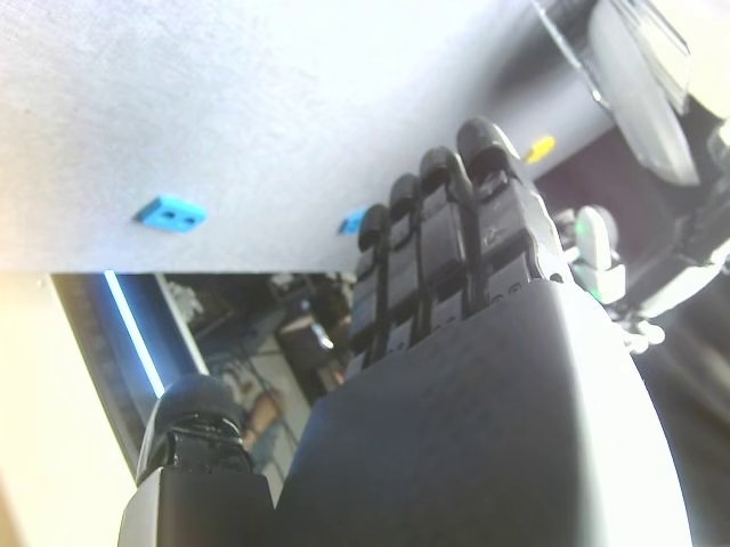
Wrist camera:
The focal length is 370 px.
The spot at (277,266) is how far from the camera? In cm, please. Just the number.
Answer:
50.5
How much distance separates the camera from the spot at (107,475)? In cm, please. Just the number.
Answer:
42.4
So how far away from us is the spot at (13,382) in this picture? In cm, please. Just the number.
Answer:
41.4
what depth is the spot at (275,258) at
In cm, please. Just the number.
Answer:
47.5
